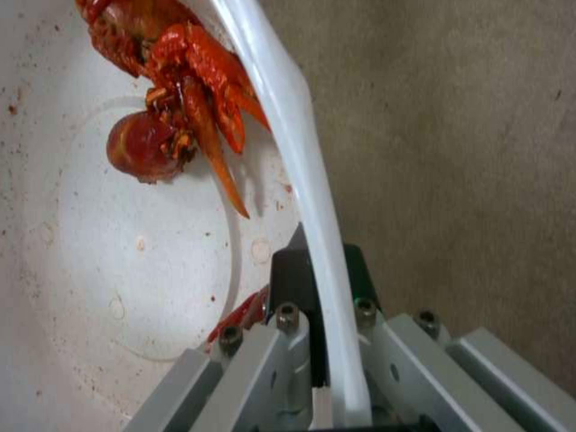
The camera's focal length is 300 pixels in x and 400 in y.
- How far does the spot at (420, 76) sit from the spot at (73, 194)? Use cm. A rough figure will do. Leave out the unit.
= 66
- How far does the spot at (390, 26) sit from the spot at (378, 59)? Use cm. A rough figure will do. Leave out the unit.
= 5
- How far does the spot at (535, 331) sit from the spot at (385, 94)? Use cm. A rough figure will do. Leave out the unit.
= 52
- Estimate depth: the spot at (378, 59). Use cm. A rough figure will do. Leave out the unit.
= 66
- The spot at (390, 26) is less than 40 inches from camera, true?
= Yes.
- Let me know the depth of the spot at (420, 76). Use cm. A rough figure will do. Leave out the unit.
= 64
